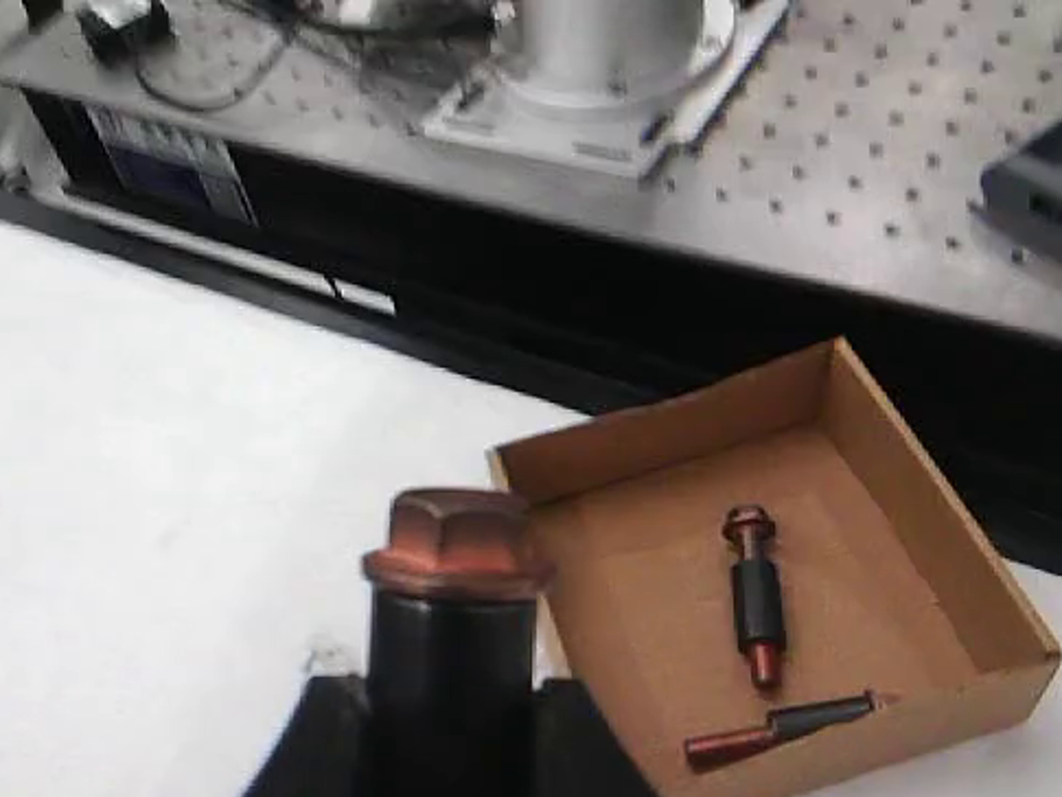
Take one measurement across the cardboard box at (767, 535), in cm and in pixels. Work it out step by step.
Real size ≈ 16.0 cm
Endpoints: (719, 384), (846, 778)
Apparent size = √((846 - 719)² + (778 - 384)²) = 414 px
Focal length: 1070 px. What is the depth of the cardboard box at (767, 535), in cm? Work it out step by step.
Depth = focal length × real size / apparent size = 1070 × 16.0 / 414 = 41.4 cm
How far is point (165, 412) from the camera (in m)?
0.56
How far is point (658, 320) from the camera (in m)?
0.51
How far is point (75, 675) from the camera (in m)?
0.47
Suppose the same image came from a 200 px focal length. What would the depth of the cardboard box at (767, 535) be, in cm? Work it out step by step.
Depth = focal length × real size / apparent size = 200 × 16.0 / 414 = 7.7 cm
